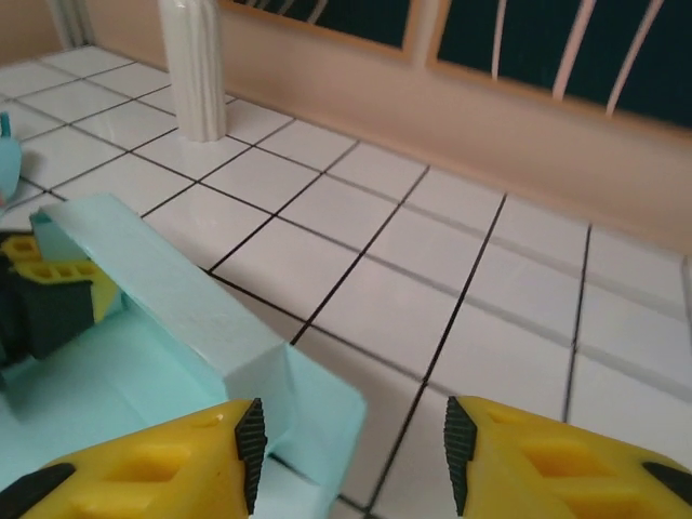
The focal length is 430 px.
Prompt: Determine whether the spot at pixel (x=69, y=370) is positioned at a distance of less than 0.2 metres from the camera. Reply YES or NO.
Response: NO

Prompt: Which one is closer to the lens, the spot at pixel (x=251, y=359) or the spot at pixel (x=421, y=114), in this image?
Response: The spot at pixel (x=251, y=359)

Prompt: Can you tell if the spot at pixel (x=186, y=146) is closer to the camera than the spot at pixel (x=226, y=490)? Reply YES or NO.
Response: NO

